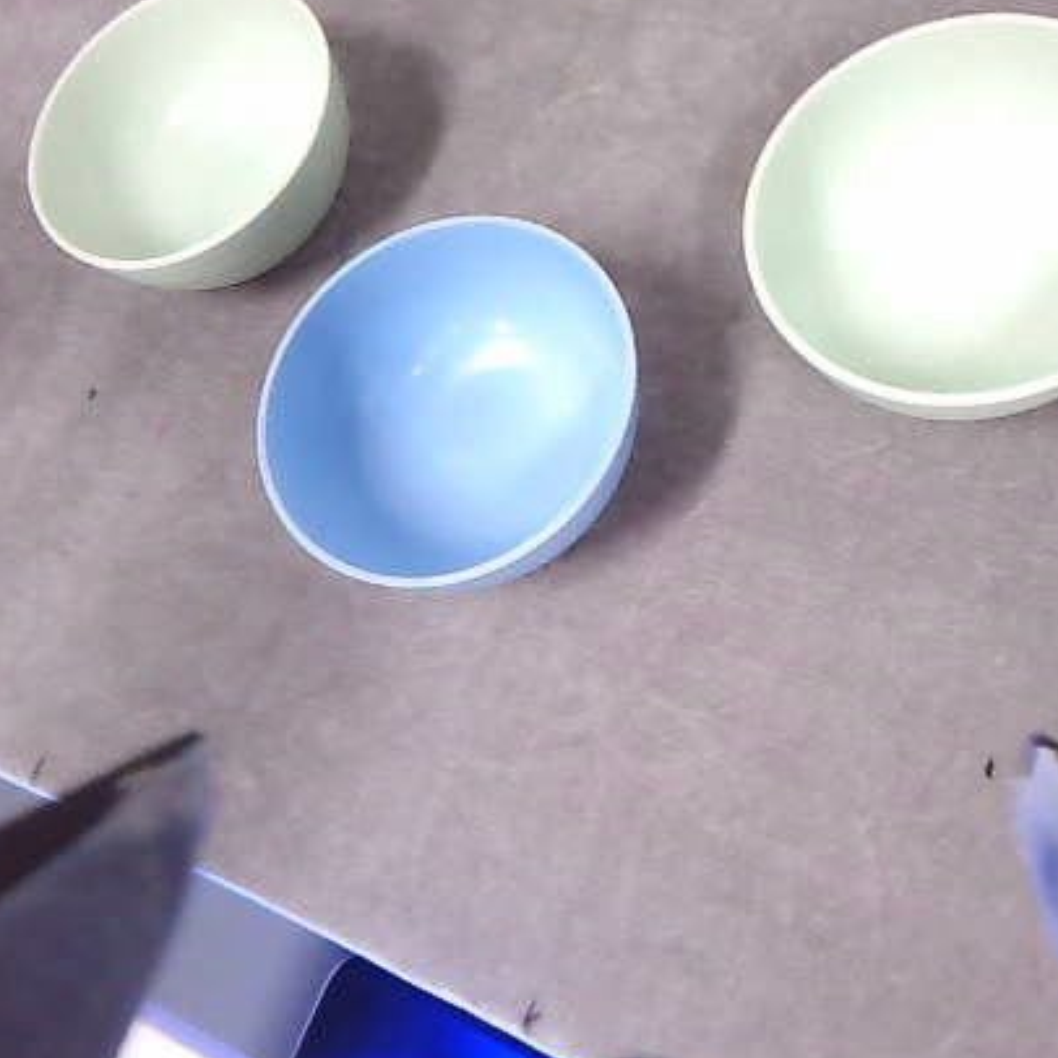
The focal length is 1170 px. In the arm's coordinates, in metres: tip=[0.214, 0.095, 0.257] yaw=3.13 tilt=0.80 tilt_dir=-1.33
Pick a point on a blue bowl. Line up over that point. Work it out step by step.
Blue bowl: at (446, 413)
Spot straight below the gripper: (813, 932)
Gap right in the image ≈ -0.128 m
Gap up in the image ≈ 0.189 m
Image right, in the arm's axes = (cos(yaw), sin(yaw)) = (cos(3.13), sin(3.13)) = (-1.000, 0.012)
Image up, in the arm's axes = (-sin(yaw), cos(yaw)) = (-0.012, -1.000)
Move = gap right · image right + gap up · image up = -0.128 · (-1.000, 0.012) + 0.189 · (-0.012, -1.000) = (0.126, -0.191) m
Target = tip + move = (0.214, 0.095) + (0.126, -0.191) = (0.340, -0.096) m
Distance to move = √(0.126² + (-0.191)²) = 0.229 m
Lined up to begin with (within 0.02 m)? 0.229 ≥ 0.02, so no
